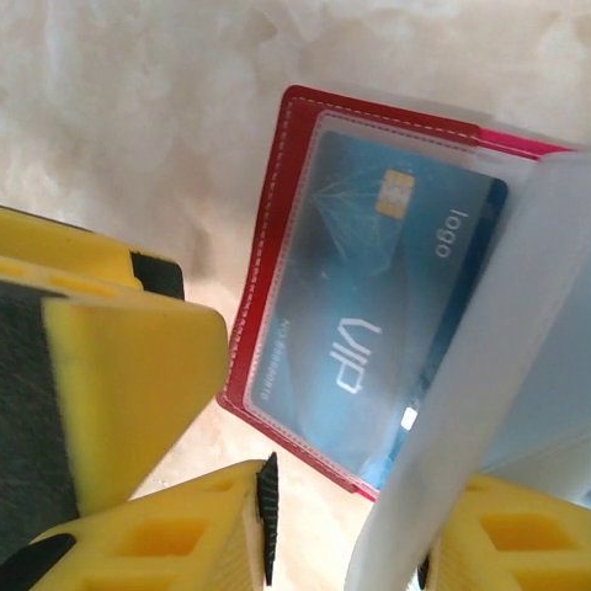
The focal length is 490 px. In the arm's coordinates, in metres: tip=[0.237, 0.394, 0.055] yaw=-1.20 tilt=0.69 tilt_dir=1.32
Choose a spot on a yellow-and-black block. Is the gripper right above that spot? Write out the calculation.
Yellow-and-black block: pixel (70, 382)
Going straight down, the gripper lands at: (415, 434)
Gap right in the image ~ -0.015 m
Gap up in the image ~ 0.026 m
Image right, in the arm's axes = (cos(yaw), sin(yaw)) = (cos(-1.20), sin(-1.20)) = (0.362, -0.932)
Image up, in the arm's axes = (-sin(yaw), cos(yaw)) = (0.932, 0.362)
Move = gap right * image right + gap up * image up = -0.015 * (0.362, -0.932) + 0.026 * (0.932, 0.362) = (0.019, 0.023) m
New position = tip + move = (0.237, 0.394) + (0.019, 0.023) = (0.256, 0.417) m
Length of the move = sqrt(0.019**2 + 0.023**2) = 0.030 m
Lined up (within 0.02 m)? 0.030 >= 0.02, so no
